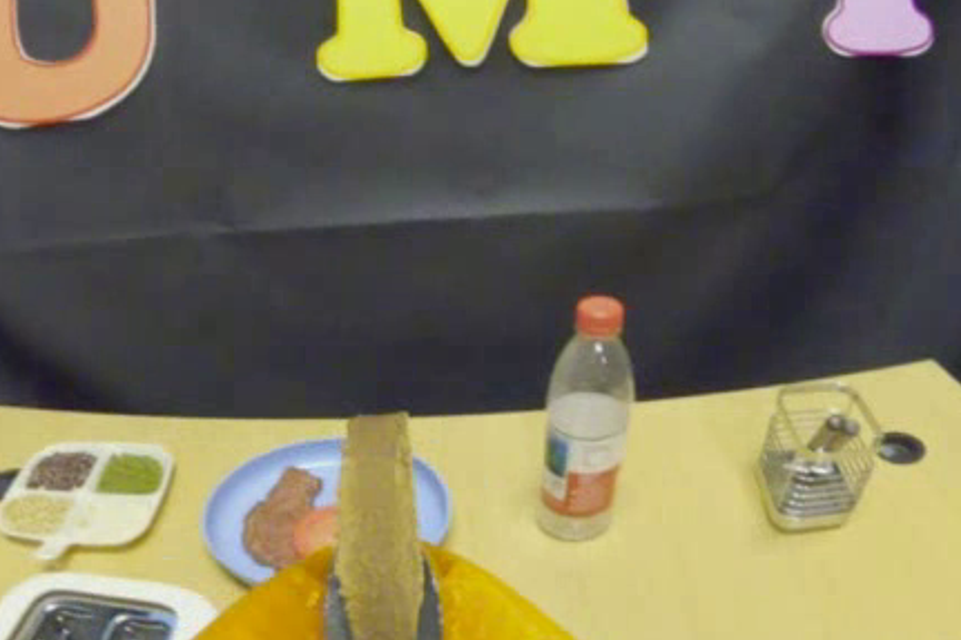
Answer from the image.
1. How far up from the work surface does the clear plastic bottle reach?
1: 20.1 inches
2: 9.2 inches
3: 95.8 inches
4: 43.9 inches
2
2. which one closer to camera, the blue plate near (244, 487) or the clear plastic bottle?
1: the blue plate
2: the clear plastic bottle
2
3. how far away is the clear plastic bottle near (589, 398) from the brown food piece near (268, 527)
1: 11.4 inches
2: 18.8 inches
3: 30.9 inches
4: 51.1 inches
1
